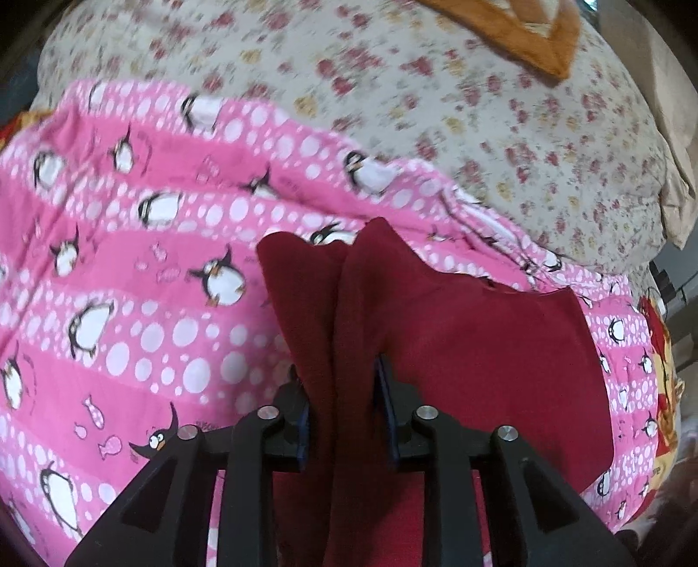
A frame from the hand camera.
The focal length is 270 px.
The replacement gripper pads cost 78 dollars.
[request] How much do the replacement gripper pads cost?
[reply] 78 dollars
[request] delta depth point [361, 206] vs the pink penguin-print sheet @ [130, 261]? Tell me briefly.
[reply] Estimated 9.3 cm.
[request] distance camera point [570, 267]
Tell me briefly.
[reply] Close to 33.1 cm.
[request] How far is point [233, 198] from me, looking through this camera? Tell me briefly.
[reply] Roughly 23.9 cm.
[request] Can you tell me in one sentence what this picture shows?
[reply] Two black gripper fingers are at a dark red cloth lying on pink penguin-print fabric, with a cream floral fabric behind it.
[request] Which is farther out, the cream floral bedspread @ [436, 109] or point [197, 94]? Tell me briefly.
[reply] The cream floral bedspread @ [436, 109] sits farther back.
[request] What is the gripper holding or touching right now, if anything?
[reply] A dark red cloth
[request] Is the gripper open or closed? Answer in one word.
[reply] Open
